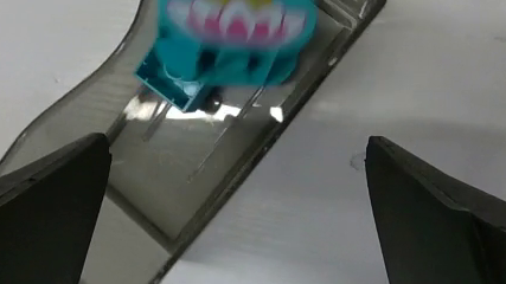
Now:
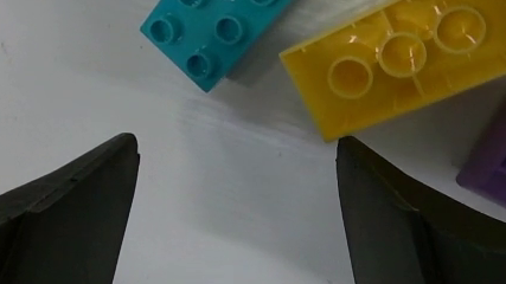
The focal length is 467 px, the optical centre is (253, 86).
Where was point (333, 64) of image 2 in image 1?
out of view
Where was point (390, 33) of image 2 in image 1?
out of view
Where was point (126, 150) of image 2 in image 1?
on the gripper
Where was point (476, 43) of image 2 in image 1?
out of view
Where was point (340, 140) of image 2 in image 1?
on the gripper
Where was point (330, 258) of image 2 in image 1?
out of view
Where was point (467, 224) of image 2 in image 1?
on the gripper
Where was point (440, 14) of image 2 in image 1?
out of view
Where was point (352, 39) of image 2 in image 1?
out of view
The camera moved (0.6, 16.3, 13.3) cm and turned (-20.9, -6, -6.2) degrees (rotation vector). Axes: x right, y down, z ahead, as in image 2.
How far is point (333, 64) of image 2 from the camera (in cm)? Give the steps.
In image 1: out of view, so can't triangulate
Depth ≈ 13.4 cm
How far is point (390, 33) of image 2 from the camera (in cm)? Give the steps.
In image 1: out of view, so can't triangulate
Depth ≈ 12.8 cm
